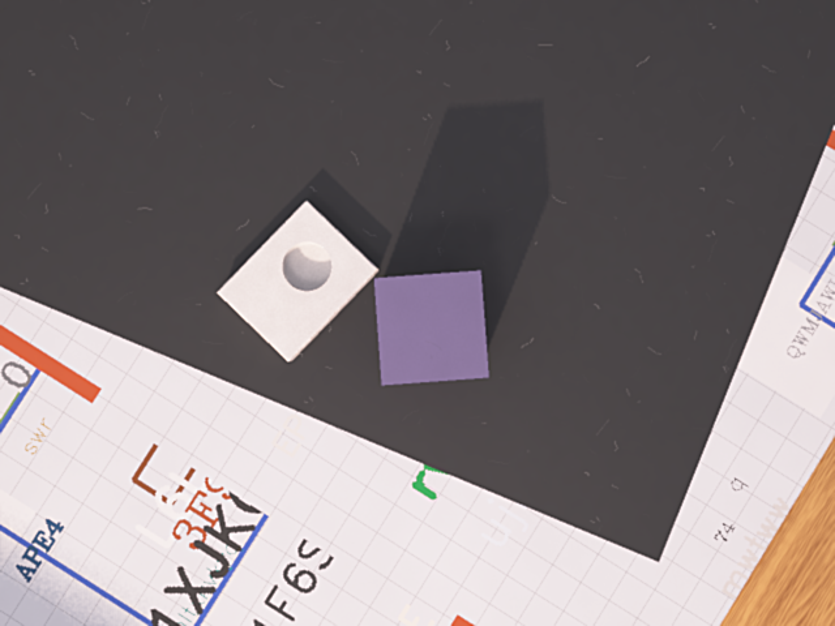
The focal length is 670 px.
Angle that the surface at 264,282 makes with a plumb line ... 90 degrees
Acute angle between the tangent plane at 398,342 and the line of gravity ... 90 degrees
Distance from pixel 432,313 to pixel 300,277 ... 3.2 in
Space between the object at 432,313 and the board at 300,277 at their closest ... 0.2 in
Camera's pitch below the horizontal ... 88 degrees
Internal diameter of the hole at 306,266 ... 0.9 in
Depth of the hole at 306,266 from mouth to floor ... 0.3 in
